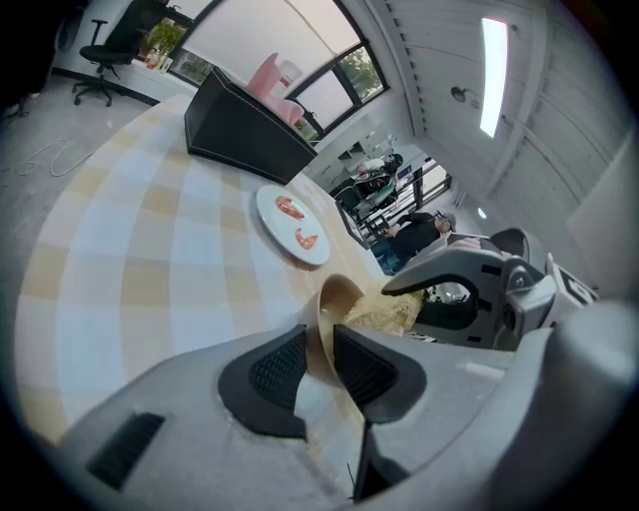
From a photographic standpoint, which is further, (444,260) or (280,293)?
(280,293)

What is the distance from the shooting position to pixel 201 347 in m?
0.071

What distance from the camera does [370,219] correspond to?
4637 mm

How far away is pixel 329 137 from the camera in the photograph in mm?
2294

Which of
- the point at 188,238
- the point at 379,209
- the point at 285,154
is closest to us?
the point at 188,238

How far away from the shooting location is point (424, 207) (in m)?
5.501

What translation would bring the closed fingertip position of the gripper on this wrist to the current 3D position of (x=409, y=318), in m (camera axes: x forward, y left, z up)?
(0.005, -0.071, -0.004)

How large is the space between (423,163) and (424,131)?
1207mm

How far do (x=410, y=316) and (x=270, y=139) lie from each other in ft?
0.914

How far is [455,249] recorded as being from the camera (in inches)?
3.58

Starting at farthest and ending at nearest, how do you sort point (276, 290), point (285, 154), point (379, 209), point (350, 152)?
point (379, 209) → point (350, 152) → point (285, 154) → point (276, 290)

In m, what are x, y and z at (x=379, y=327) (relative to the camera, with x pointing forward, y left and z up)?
(0.123, -0.054, -0.067)

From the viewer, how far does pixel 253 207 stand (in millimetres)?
185

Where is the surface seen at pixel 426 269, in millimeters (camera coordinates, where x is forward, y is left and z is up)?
(113, -91, -14)

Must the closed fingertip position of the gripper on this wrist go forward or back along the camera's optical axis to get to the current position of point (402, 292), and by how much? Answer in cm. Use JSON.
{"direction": "forward", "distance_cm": 2.4}

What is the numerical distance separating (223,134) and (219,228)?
0.406ft

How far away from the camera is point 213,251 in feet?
0.372

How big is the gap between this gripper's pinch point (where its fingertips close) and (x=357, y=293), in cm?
5.8

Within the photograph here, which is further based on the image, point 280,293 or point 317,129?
point 317,129

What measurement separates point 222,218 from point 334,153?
2628 mm

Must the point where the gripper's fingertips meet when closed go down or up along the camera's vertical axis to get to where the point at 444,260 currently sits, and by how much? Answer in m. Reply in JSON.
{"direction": "up", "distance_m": 0.047}

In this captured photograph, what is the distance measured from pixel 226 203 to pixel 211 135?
0.294 ft

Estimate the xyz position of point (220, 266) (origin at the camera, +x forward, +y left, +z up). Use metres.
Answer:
(0.112, 0.083, -0.011)

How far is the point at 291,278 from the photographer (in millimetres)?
174

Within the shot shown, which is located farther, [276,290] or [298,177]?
[298,177]

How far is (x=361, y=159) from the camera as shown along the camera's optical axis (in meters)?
2.322

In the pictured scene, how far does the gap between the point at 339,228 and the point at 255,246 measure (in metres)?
0.354
